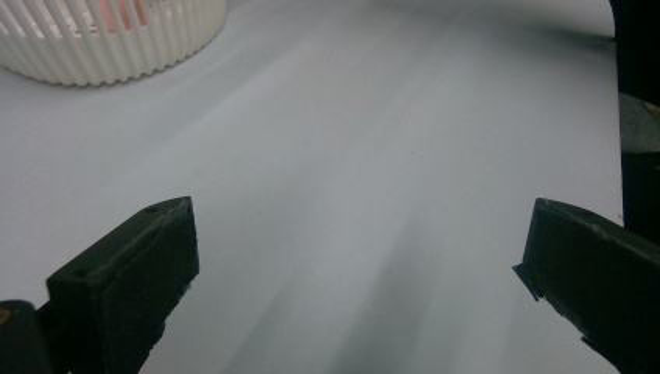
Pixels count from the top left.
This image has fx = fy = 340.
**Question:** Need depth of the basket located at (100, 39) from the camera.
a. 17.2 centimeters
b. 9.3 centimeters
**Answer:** a. 17.2 centimeters

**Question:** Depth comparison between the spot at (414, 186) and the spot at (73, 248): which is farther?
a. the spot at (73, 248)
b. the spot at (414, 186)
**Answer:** b. the spot at (414, 186)

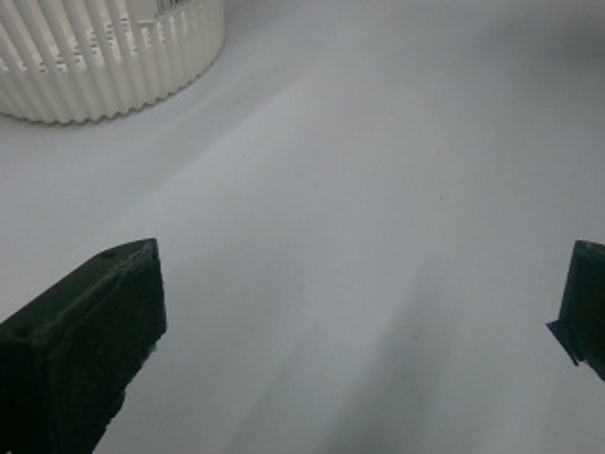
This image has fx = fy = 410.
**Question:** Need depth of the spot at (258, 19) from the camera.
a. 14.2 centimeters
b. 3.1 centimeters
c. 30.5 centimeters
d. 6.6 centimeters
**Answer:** c. 30.5 centimeters

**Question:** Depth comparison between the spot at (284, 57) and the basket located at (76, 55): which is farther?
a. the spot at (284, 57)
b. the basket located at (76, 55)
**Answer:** a. the spot at (284, 57)

